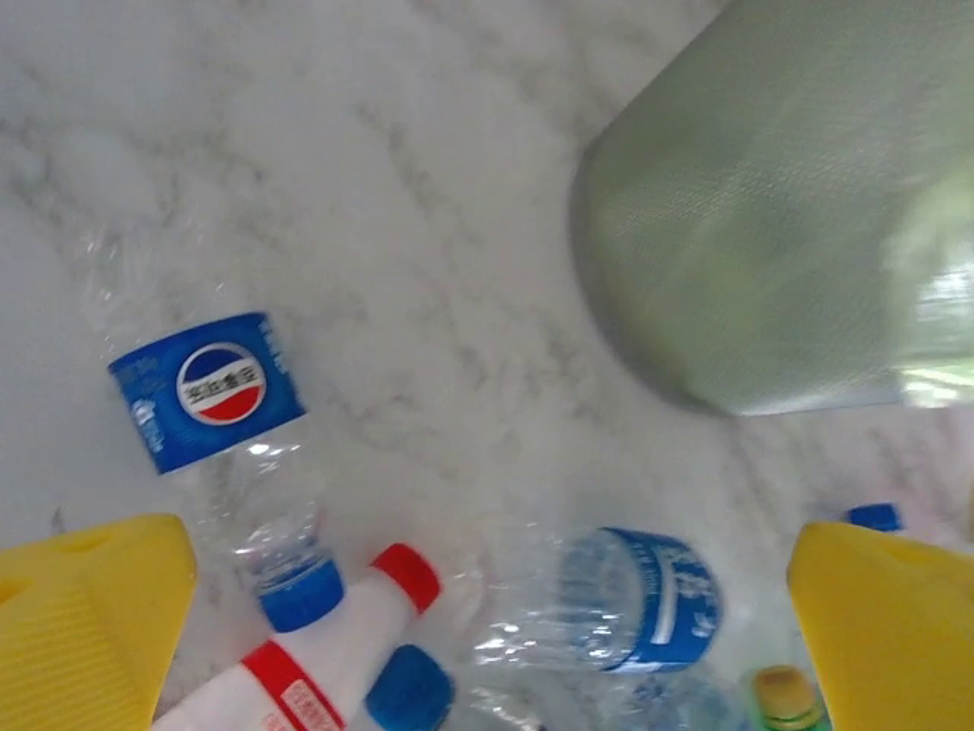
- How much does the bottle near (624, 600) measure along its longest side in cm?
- Somewhere around 10.4 cm.
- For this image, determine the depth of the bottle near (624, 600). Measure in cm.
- 25.6 cm, roughly.
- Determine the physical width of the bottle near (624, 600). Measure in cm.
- roughly 6.0 cm
